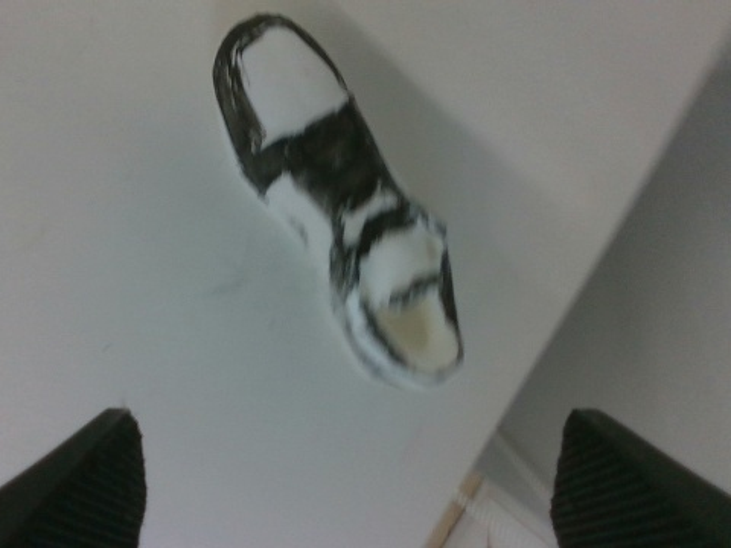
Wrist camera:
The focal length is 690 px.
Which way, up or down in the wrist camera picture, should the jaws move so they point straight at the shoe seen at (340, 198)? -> up
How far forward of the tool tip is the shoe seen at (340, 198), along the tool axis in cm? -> roughly 14.0 cm
